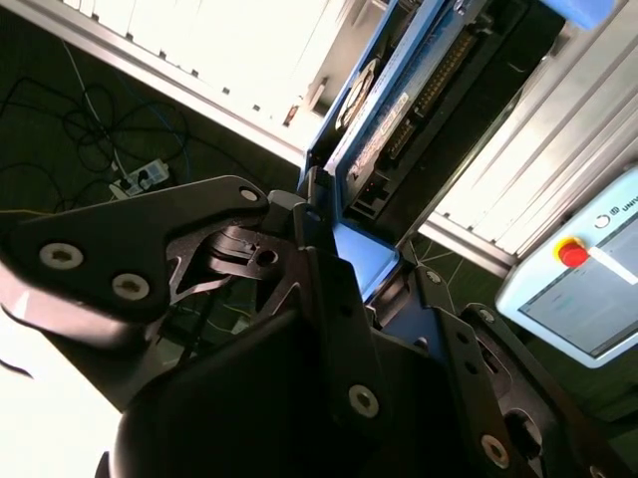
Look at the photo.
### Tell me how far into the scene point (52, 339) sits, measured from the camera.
0.064 m.

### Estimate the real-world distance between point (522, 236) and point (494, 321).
0.470 m.

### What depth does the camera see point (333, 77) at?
0.440 m.

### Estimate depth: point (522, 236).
0.534 m.

